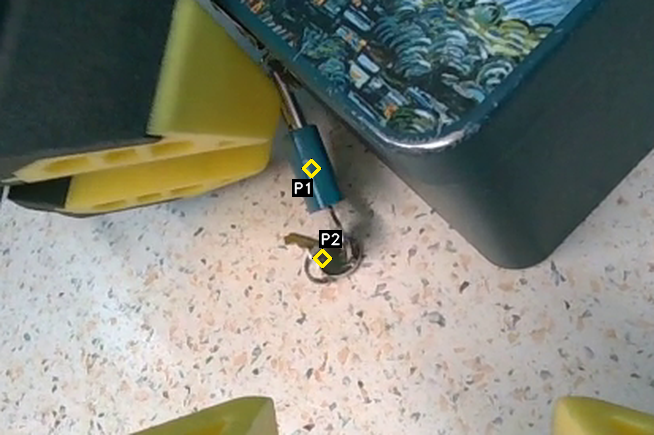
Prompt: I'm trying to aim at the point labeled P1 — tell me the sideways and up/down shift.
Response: 29 mm left, then 0 mm up

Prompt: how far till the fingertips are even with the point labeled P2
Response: About 98 mm

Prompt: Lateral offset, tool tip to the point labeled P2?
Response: 28 mm left

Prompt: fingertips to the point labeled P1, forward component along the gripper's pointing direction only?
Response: About 97 mm

